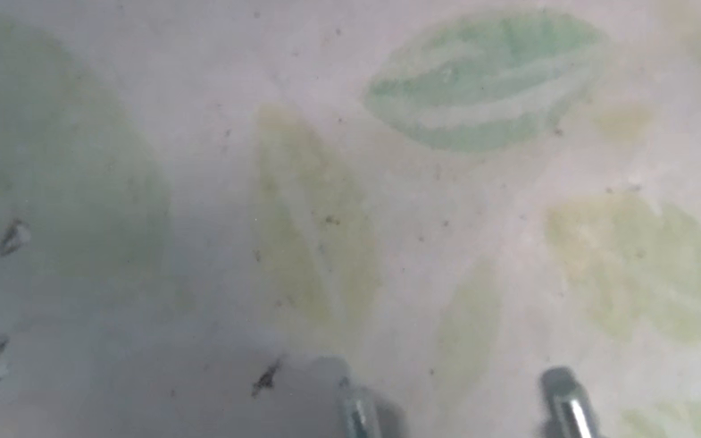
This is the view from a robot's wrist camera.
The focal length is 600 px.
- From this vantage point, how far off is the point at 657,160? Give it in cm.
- 9.2 centimetres
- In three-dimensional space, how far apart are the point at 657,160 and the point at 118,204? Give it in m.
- 0.083 metres
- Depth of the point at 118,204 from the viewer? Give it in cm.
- 9.3 centimetres
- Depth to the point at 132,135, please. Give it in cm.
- 9.0 centimetres
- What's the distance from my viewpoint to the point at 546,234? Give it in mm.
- 95 millimetres
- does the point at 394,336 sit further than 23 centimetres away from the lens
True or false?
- False
